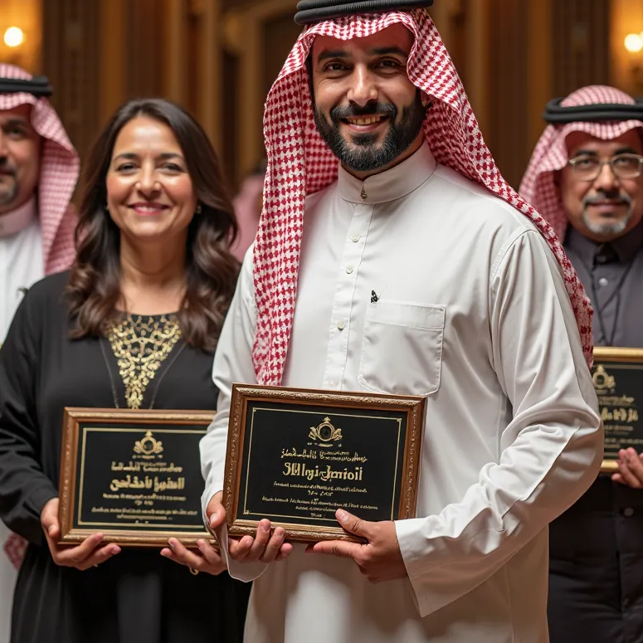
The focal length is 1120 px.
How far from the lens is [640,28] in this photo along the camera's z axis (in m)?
7.13

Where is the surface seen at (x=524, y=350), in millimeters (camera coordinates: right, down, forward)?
(351, 50, 1942)

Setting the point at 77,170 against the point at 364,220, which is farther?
the point at 77,170

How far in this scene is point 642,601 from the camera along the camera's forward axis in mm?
2750

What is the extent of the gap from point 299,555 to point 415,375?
0.40 metres

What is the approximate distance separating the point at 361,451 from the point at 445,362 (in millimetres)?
230

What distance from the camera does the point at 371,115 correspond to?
6.81ft

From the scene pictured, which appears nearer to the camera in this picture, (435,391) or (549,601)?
(435,391)

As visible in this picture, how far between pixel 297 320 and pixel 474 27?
21.1 feet

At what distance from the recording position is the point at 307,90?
7.44 ft

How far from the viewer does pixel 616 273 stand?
295 centimetres

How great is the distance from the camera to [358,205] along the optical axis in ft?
7.21

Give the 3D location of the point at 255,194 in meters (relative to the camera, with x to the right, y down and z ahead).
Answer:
(-0.38, -0.74, 6.51)

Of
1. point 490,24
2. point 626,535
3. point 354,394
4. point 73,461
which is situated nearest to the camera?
point 354,394

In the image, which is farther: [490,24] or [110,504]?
[490,24]

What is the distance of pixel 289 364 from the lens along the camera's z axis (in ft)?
7.07

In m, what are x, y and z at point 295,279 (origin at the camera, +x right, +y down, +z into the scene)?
(-0.05, -0.08, 2.17)

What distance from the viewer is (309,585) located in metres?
2.03

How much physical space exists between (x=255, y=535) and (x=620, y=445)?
111 centimetres

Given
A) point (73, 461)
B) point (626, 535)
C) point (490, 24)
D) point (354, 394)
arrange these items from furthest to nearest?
point (490, 24) → point (626, 535) → point (73, 461) → point (354, 394)

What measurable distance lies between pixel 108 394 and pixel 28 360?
8.9 inches

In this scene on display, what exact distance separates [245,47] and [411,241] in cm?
683

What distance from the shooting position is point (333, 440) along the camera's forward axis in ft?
6.38
